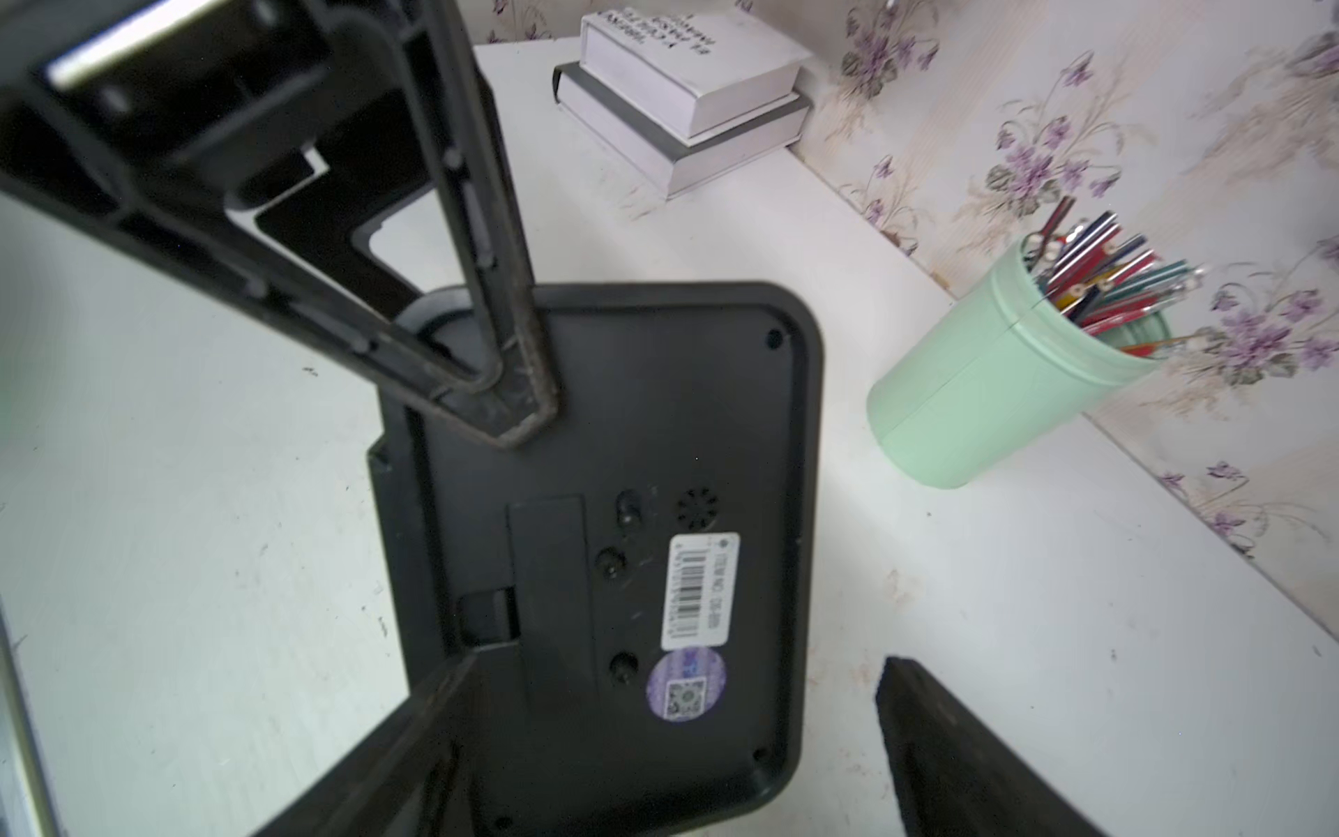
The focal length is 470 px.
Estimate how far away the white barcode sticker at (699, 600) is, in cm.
12.0
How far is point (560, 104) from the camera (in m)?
0.51
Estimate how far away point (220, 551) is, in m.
0.24
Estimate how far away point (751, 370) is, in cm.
11.1
